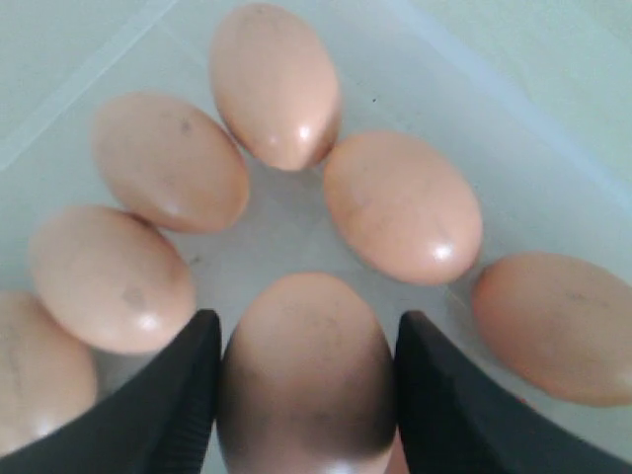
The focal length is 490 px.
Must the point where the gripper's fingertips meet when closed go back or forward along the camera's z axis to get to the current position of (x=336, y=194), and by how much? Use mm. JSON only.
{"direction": "forward", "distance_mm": 41}

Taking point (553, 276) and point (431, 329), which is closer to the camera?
point (431, 329)

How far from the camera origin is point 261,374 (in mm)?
86

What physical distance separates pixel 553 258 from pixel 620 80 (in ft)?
0.305

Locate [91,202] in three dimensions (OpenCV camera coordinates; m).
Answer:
(-0.093, -0.006, 0.203)

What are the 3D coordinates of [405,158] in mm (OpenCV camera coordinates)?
(28, -18, 152)

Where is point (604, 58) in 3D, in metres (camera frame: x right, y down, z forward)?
(0.117, -0.064, 0.198)

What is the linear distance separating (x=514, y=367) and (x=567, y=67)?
0.124 metres

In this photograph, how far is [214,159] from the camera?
0.161 meters

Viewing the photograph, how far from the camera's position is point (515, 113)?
0.646 feet

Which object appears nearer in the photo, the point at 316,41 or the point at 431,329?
the point at 431,329

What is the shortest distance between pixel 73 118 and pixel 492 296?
181mm

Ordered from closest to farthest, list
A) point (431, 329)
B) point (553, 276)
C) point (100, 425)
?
point (100, 425) < point (431, 329) < point (553, 276)

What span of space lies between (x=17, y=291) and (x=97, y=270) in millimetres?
38

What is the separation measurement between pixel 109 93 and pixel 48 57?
1.23 inches

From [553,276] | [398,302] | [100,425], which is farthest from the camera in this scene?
[398,302]

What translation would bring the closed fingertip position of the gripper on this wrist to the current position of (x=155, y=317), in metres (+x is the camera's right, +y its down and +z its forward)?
(-0.051, 0.001, 0.038)

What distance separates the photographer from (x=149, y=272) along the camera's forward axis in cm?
15.8

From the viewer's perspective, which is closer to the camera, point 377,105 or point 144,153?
point 144,153

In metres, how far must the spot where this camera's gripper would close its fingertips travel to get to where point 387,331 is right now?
0.070

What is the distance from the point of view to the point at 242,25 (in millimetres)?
163

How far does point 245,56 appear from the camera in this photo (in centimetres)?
16.0

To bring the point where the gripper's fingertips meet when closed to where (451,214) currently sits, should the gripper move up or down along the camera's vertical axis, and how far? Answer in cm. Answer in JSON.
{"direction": "up", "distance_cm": 3.3}

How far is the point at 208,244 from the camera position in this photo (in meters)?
0.197

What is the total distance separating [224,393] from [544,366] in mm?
99

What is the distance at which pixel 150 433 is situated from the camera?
0.062 meters

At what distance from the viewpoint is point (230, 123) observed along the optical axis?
166 millimetres
